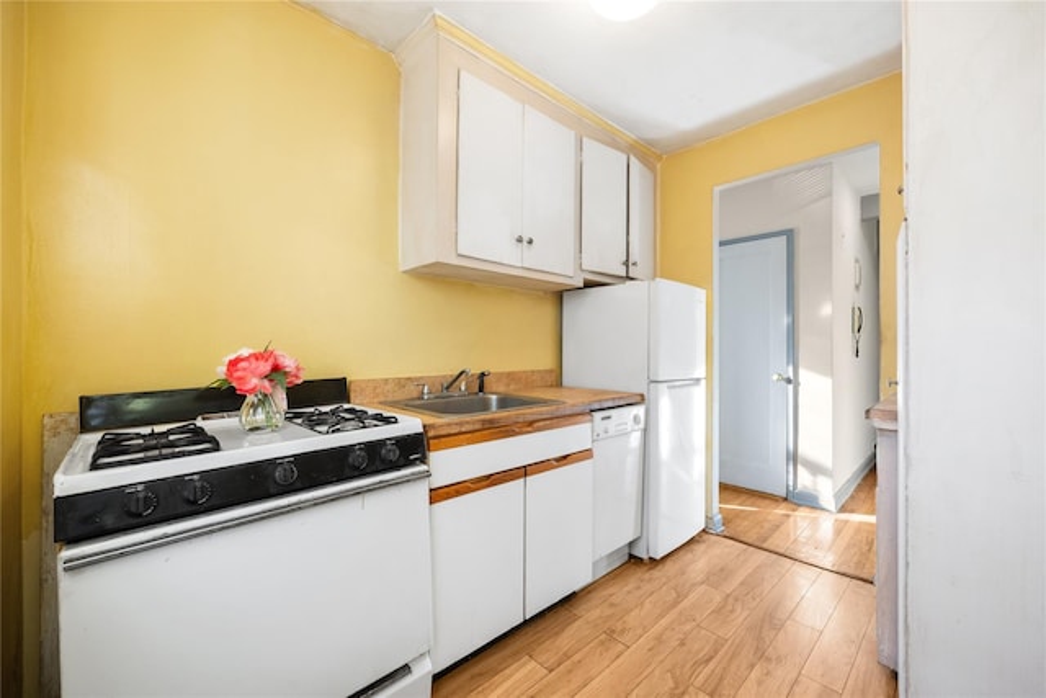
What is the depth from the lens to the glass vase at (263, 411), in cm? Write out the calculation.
Edges: (240, 409), (286, 408)
Real size parallel to the image plane: about 13.7 cm
Size in the image = sqrt((286 - 240)^2 + (409 - 408)^2) = 46 px
Focal length: about 420 px
Distance = focal length * real size / size in the image = 420 * 13.7 / 46 = 125.1 cm
